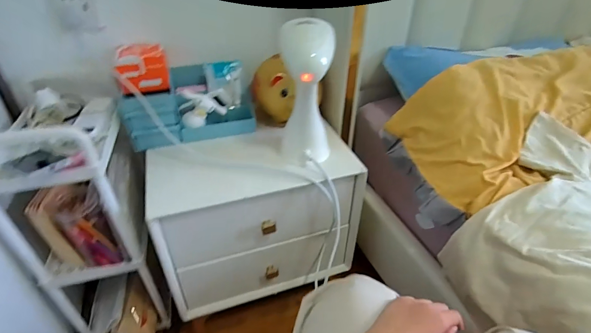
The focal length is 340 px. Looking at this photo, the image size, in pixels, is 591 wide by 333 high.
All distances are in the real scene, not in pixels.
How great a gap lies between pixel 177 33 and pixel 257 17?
21.6cm

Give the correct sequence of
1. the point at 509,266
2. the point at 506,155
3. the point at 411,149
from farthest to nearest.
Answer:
the point at 411,149 > the point at 506,155 > the point at 509,266

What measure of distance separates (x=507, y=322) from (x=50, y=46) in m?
1.035

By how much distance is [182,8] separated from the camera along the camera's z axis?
32.94 inches

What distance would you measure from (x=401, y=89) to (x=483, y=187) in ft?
1.062

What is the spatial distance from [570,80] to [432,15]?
1.210 ft

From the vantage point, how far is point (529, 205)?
0.599 meters

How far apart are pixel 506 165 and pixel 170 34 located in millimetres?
829

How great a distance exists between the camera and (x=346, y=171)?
742 millimetres

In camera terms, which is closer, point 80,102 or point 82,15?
point 82,15

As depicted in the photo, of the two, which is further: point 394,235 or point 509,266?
point 394,235

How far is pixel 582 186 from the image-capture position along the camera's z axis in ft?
2.064

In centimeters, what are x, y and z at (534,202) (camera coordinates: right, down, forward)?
(42.8, 6.4, 60.2)

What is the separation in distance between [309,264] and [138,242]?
40.8 cm

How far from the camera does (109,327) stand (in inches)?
31.04

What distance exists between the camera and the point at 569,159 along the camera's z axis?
0.696 metres

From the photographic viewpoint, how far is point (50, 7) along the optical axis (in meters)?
0.681

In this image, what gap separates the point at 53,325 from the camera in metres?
0.725

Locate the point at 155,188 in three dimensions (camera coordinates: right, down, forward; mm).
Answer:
(-274, 43, 655)

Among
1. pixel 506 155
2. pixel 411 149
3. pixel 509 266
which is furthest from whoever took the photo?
pixel 411 149

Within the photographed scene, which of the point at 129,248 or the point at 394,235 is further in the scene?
the point at 394,235

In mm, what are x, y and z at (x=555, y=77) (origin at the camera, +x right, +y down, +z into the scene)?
(624, -215, 806)

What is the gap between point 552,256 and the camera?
539 millimetres
